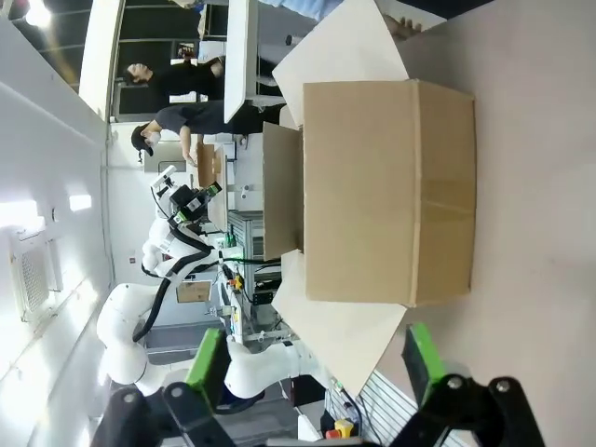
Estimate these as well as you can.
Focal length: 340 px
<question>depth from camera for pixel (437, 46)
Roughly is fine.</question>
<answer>40 cm</answer>
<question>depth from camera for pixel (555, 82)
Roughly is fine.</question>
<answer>24 cm</answer>
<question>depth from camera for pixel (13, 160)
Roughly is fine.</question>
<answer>180 cm</answer>
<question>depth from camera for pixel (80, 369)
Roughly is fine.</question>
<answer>284 cm</answer>
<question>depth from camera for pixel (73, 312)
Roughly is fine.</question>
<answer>286 cm</answer>
